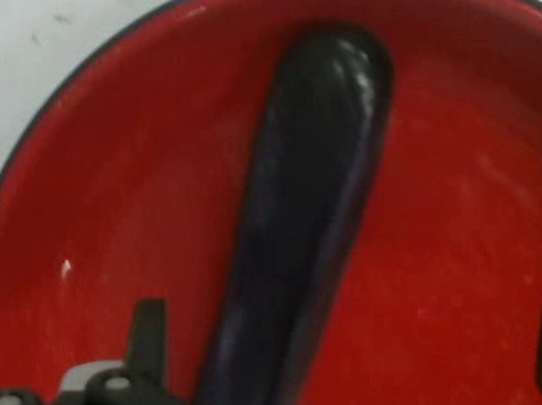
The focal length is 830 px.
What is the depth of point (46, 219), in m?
0.295
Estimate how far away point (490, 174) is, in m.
0.281
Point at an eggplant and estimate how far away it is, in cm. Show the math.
Location: (308, 215)
Edge pixels: (241, 208), (353, 242)
Size in the image = sqrt((353 - 241)^2 + (242 - 208)^2) = 117 px
Physical size ≈ 3.7 cm
Distance from the camera = focal length * physical size / size in the image = 830 * 3.7 / 117 = 26.2 cm
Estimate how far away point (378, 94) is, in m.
0.257
